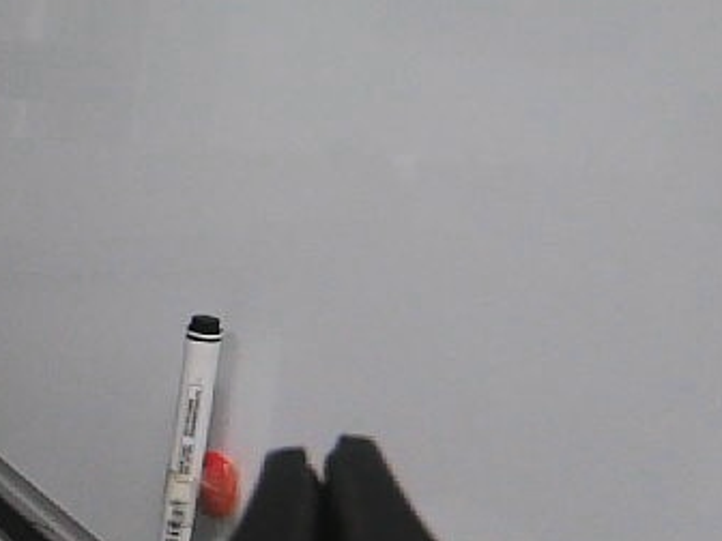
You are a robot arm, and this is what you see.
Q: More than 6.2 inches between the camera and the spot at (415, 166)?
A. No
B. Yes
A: B
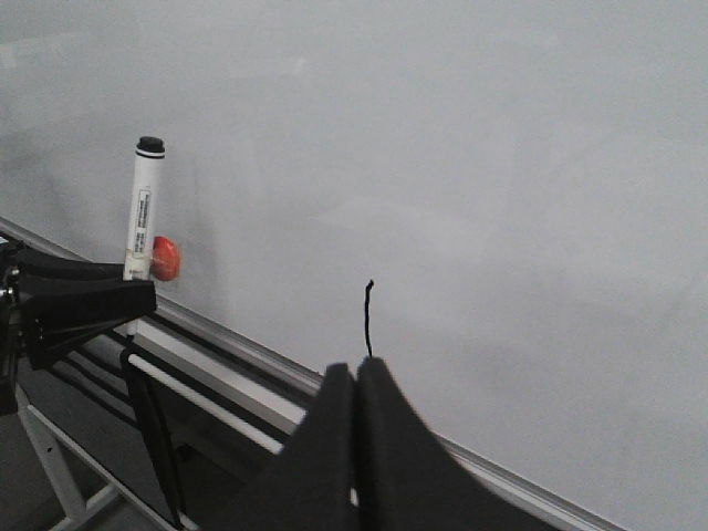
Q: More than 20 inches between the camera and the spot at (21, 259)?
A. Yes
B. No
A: B
